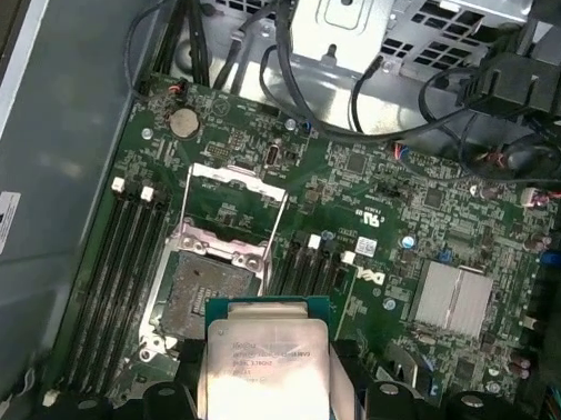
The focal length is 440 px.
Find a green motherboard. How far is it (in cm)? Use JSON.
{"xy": [381, 239], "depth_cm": 30.3}
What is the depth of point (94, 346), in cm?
30.1
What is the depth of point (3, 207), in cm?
19.7
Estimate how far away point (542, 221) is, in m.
0.302
